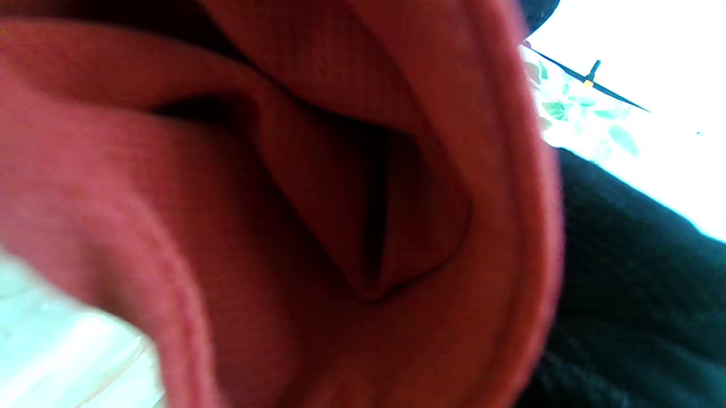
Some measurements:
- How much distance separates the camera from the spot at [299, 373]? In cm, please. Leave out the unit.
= 7.8
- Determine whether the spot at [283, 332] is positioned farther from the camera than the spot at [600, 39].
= No.
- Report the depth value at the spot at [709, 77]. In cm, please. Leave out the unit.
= 87.9
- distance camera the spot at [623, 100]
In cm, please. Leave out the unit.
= 91.7
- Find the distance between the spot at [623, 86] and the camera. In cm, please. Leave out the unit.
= 93.2
